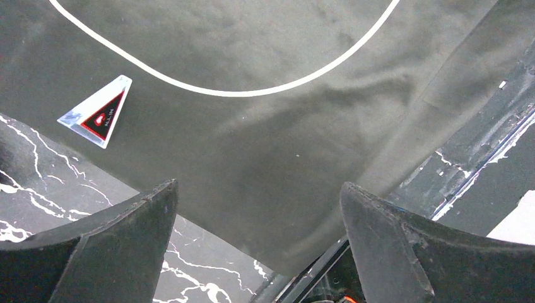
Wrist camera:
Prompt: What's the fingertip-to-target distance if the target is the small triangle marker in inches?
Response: 5.9

